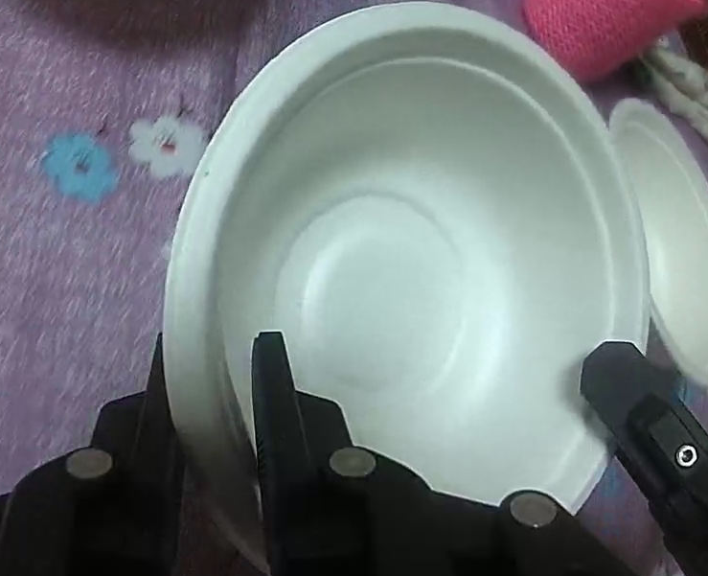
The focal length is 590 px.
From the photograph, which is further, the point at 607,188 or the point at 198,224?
the point at 607,188

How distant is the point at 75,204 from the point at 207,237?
0.09 meters

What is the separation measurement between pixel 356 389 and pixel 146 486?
0.256 feet

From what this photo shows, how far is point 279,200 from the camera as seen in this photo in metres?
0.13

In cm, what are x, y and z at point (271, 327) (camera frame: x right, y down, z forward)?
(-1.9, 0.9, 13.6)

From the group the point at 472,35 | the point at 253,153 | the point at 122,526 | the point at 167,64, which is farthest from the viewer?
the point at 167,64

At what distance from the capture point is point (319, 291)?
145 mm

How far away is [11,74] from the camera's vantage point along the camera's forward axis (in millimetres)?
152

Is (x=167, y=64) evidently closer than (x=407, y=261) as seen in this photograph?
No

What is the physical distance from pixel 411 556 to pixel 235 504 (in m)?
0.04

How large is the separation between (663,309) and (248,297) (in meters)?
0.28

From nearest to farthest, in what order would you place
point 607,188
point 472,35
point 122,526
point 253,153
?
point 122,526 < point 253,153 < point 472,35 < point 607,188

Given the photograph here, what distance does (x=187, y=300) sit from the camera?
8.9cm

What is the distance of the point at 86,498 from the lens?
7.1cm

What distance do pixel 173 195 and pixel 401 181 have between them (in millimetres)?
70

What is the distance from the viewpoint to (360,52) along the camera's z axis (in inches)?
4.27

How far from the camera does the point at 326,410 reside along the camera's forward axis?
0.315 ft

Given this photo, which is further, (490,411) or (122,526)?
(490,411)

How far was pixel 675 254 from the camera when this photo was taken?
323 millimetres

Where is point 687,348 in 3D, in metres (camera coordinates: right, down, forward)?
(0.180, 0.038, 0.279)

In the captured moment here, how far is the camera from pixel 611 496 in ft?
0.86

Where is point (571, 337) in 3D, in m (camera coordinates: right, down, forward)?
(0.061, 0.015, 0.158)
